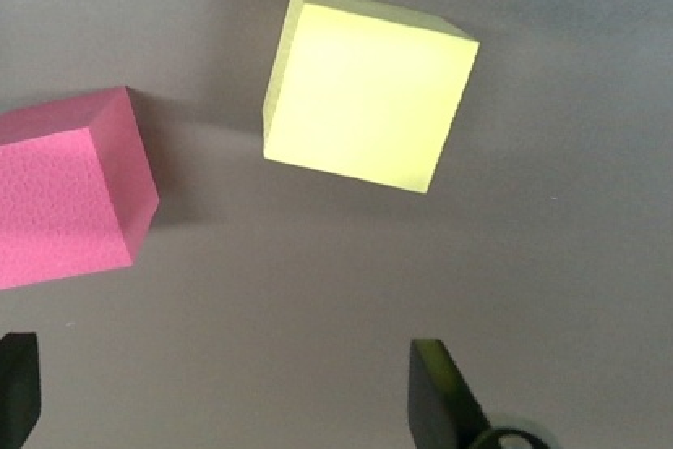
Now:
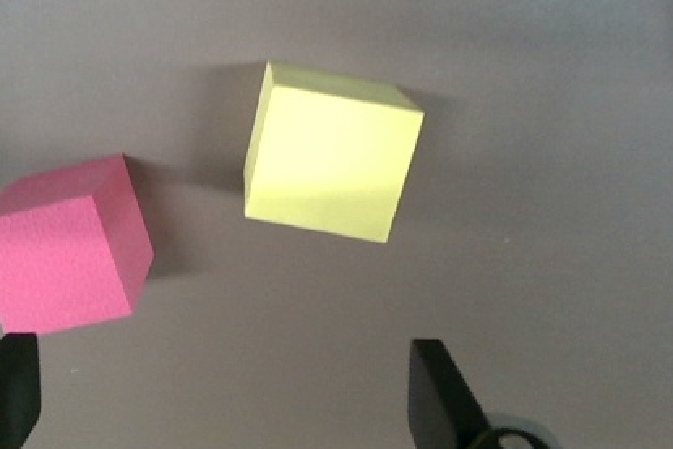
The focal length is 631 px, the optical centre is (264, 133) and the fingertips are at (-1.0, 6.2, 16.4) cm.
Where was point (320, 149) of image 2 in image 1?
[356, 81]
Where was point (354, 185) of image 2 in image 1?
[391, 127]
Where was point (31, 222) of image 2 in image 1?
[19, 157]
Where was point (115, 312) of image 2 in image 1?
[114, 262]
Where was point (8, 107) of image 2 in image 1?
out of view
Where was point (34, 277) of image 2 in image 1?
[22, 220]
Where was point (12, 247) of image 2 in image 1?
out of view
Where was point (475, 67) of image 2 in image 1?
out of view
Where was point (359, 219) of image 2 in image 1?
[396, 165]
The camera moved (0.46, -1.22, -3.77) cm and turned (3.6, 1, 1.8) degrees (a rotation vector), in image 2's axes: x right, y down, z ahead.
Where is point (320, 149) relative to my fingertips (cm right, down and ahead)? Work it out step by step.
Same point in image 1: (356, 81)
Lens distortion: small
Without the rotation = (356, 81) rotated by (-3.6, -1, -1.8) degrees = (343, 118)
Parallax in y = 118 - 149 = -31 px
Pixels from centre = 118 - 133 = -15 px
Depth = (focal length × move down - pixels from centre × move ahead) / parallax = (631 × (-1.22) - (-15) × (-3.77)) / (-31) = (-769.82 - 56.55) / (-31) = -826.37 / (-31) = 26.7 cm
Right of the camera = (x - centre x) × depth / focal length = (320 - 264) × 26.7 / 631 = 2.4 cm
Down from the camera = (y - centre y) × depth / focal length = (149 - 133) × 26.7 / 631 = 0.7 cm
From the fingertips = (right, down, depth) - fingertips = (2.4, 0.7, 26.7) - (-1.0, 6.2, 16.4) = (3.4, -5.5, 10.3) cm
Is that point where the fingertips would close? no
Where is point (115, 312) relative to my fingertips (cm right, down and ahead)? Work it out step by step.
Same point in image 1: (114, 262)
Lens distortion: small, but the shift is too small to rely on once the turn is undone
Depth by eye ≈ 28.2 cm
Right of the camera = (x - centre x) × depth / focal length = (115 - 264) × 28.2 / 631 = -6.7 cm
Down from the camera = (y - centre y) × depth / focal length = (312 - 133) × 28.2 / 631 = 8.0 cm
From the fingertips = (right, down, depth) - fingertips = (-6.7, 8.0, 28.2) - (-1.0, 6.2, 16.4) = (-5.7, 1.8, 11.8) cm
Is that point where the fingertips would close? no
